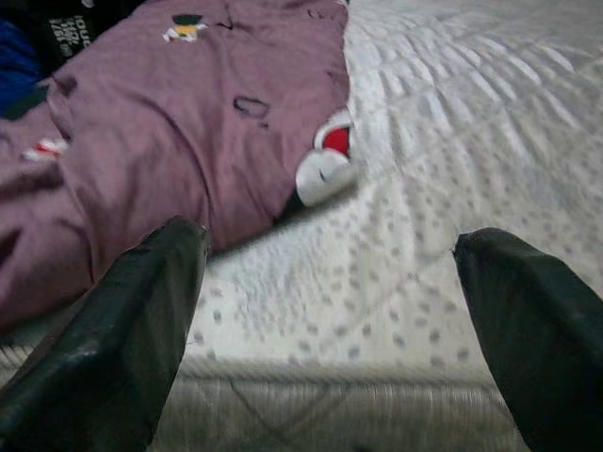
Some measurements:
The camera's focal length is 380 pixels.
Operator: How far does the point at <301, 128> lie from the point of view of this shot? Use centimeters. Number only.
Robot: 35.8
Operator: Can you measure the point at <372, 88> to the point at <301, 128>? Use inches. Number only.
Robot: 8.0
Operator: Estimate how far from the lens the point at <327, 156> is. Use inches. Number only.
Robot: 12.6
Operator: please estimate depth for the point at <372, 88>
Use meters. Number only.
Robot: 0.512
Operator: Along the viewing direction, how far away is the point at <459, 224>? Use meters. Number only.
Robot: 0.315
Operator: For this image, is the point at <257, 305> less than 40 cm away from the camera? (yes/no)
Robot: yes
